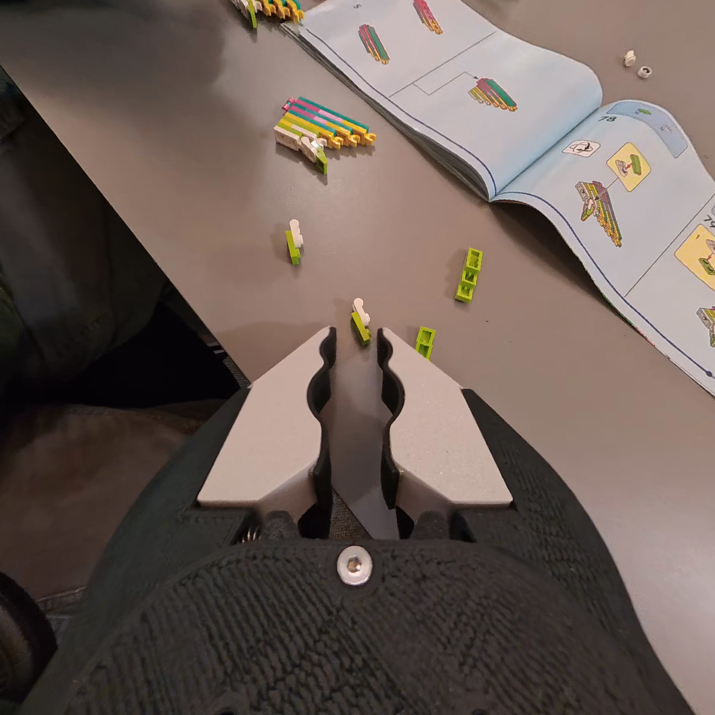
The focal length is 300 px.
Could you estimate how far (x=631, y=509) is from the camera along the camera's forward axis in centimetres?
14.2

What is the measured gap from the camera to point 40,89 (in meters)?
0.185

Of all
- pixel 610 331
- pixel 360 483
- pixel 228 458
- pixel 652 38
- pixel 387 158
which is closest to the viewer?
pixel 228 458

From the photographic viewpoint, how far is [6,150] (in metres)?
0.256

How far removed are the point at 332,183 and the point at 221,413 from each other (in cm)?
15.6

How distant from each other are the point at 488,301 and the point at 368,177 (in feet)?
0.345

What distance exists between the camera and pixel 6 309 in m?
0.223

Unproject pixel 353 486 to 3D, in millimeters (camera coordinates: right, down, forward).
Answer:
(-2, 59, 138)

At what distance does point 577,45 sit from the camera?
9.05 inches

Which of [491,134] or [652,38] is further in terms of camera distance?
[652,38]

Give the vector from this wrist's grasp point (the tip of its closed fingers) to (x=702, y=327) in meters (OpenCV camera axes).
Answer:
(0.197, -0.004, 0.018)

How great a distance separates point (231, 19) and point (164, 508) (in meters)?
0.313

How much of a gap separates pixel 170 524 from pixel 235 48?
288mm

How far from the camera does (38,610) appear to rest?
129 millimetres

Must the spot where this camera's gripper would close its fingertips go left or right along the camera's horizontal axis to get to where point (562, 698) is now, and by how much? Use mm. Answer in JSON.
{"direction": "right", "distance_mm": 26}

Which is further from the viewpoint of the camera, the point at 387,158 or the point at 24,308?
the point at 24,308

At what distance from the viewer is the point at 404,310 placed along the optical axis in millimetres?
163

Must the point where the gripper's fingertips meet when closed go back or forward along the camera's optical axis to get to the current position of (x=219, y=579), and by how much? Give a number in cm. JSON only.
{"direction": "back", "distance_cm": 10.5}

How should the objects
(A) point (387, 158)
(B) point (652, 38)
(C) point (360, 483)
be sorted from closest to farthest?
(C) point (360, 483), (A) point (387, 158), (B) point (652, 38)

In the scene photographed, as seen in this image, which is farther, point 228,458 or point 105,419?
point 105,419

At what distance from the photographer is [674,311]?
0.567 ft

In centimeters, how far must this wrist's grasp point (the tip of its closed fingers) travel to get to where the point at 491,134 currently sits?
15.4

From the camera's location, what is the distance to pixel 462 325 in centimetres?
16.2

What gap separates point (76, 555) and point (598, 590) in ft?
0.907

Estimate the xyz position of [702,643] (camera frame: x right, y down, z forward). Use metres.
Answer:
(0.149, 0.123, 0.129)

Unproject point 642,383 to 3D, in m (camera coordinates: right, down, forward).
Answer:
(0.152, 0.014, 0.160)

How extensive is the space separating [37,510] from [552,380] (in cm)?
33.3
